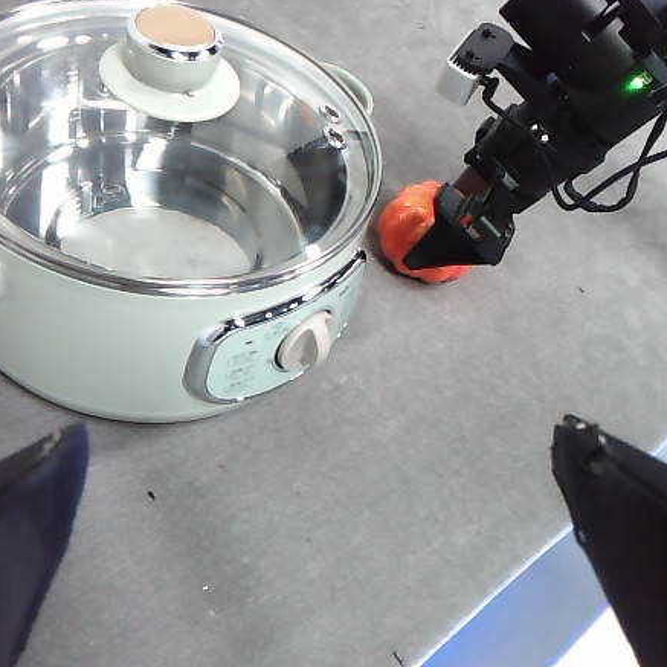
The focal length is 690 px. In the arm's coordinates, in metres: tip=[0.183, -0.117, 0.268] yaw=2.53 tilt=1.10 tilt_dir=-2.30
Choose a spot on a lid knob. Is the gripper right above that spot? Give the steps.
Lid knob: at (173, 41)
Spot straight below the gripper: below the image
Offset right in the image ≈ -0.059 m
Offset up in the image ≈ 0.244 m
Image right, in the arm's axes = (cos(yaw), sin(yaw)) = (cos(2.53), sin(2.53)) = (-0.819, 0.574)
Image up, in the arm's axes = (-sin(yaw), cos(yaw)) = (-0.574, -0.819)
Move = offset right × image right + offset up × image up = -0.059 × (-0.819, 0.574) + 0.244 × (-0.574, -0.819) = (-0.092, -0.234) m
Goal = tip + move = (0.183, -0.117) + (-0.092, -0.234) = (0.091, -0.351) m
Distance to move = √((-0.092)² + (-0.234)²) = 0.251 m
Lined up (within 0.02 m)? 0.251 ≥ 0.02, so no
